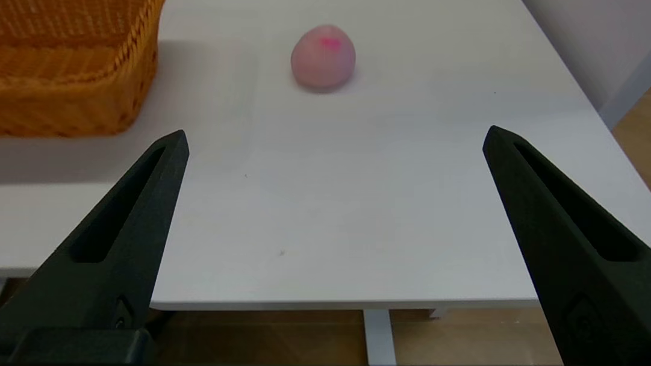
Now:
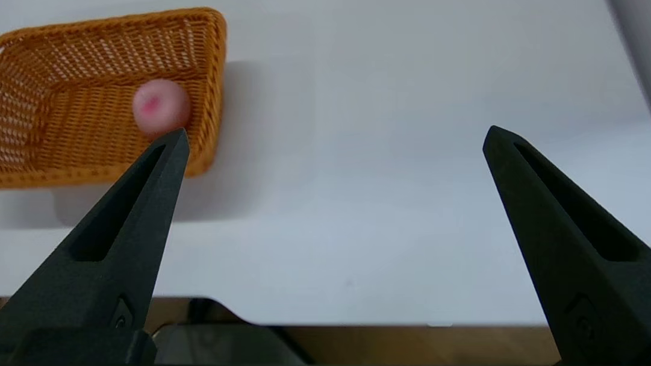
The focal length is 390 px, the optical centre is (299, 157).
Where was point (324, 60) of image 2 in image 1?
[271, 45]
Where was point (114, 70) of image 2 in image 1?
[34, 28]
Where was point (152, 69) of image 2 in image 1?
[79, 30]
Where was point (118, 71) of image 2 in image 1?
[38, 30]
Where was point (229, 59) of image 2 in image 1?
[169, 38]
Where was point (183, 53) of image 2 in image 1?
[118, 15]
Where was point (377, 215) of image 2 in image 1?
[318, 181]
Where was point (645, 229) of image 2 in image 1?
[611, 202]
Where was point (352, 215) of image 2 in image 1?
[289, 180]
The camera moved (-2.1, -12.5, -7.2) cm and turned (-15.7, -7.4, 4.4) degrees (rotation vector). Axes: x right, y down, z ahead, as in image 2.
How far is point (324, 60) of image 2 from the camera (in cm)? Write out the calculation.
Match in image 1: (271, 45)
Lens distortion: small
Without the rotation = (271, 45) rotated by (15.7, 7.4, -4.4) degrees = (307, -83)
Disparity in y = -83 - 60 = -143 px
Pixels from centre = -83 - 157 = -240 px
Depth = (focal length · move down - pixels from centre · move ahead) / disparity = (390 · (-12.5) - (-240) · (-7.2)) / (-143) = (-4875 - 1728) / (-143) = -6603 / (-143) = 46.2 cm
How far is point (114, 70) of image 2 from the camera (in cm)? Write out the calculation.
Match in image 1: (34, 28)
Lens distortion: small
Without the rotation = (34, 28) rotated by (15.7, 7.4, -4.4) degrees = (61, -67)
Disparity in y = -67 - 70 = -137 px
Pixels from centre = -67 - 157 = -224 px
Depth = (focal length · move down - pixels from centre · move ahead) / disparity = (390 · (-12.5) - (-224) · (-7.2)) / (-137) = (-4875 - 1612.8) / (-137) = -6487.8 / (-137) = 47.4 cm
